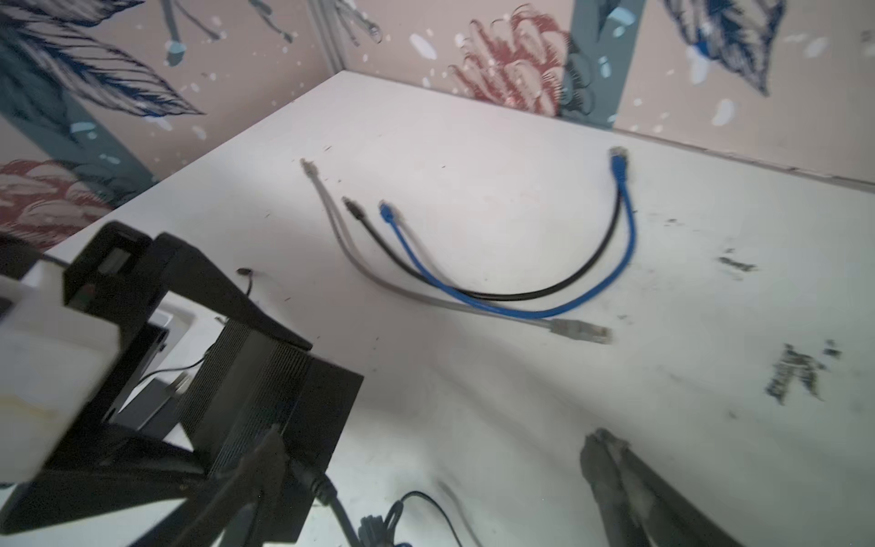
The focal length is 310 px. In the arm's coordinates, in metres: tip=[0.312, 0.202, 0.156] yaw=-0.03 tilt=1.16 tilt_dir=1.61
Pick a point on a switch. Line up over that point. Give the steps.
Switch: at (284, 389)
Going straight down, the gripper lands at: (463, 495)
Offset right in the picture: about -0.072 m
Offset up in the picture: about 0.029 m
Picture right, in the arm's axes = (cos(yaw), sin(yaw)) = (cos(-0.03), sin(-0.03)) = (1.000, -0.030)
Picture up, in the arm's axes = (-sin(yaw), cos(yaw)) = (0.030, 1.000)
Move = offset right * picture right + offset up * picture up = -0.072 * (1.000, -0.030) + 0.029 * (0.030, 1.000) = (-0.071, 0.031) m
New position = tip + move = (0.312, 0.202) + (-0.071, 0.031) = (0.241, 0.233) m
Distance to move = sqrt((-0.071)^2 + 0.031^2) = 0.077 m
Lined up already (within 0.02 m)? 0.077 >= 0.02, so no
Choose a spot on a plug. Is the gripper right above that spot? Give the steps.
Plug: at (312, 478)
Going straight down, the gripper lands at: (463, 495)
Offset right in the picture: about -0.051 m
Offset up in the picture: about -0.004 m
Picture right, in the arm's axes = (cos(yaw), sin(yaw)) = (cos(-0.03), sin(-0.03)) = (1.000, -0.030)
Picture up, in the arm's axes = (-sin(yaw), cos(yaw)) = (0.030, 1.000)
Move = offset right * picture right + offset up * picture up = -0.051 * (1.000, -0.030) + (-0.004) * (0.030, 1.000) = (-0.051, -0.002) m
New position = tip + move = (0.312, 0.202) + (-0.051, -0.002) = (0.261, 0.200) m
Distance to move = sqrt((-0.051)^2 + (-0.002)^2) = 0.051 m
Lined up (within 0.02 m)? 0.051 >= 0.02, so no
